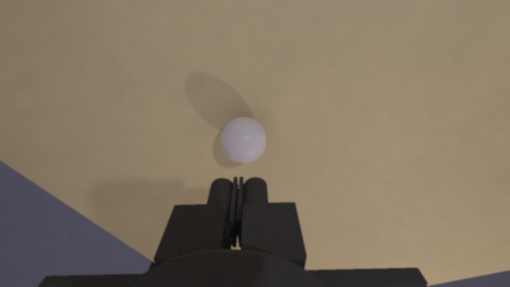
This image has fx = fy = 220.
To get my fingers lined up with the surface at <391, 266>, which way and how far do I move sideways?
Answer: 22.2 cm to the right, more or less.
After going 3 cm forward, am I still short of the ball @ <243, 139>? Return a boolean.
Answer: true
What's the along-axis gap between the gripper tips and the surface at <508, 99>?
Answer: About 8.5 cm, forward only.
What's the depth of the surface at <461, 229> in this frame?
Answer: Somewhere near 28.7 cm.
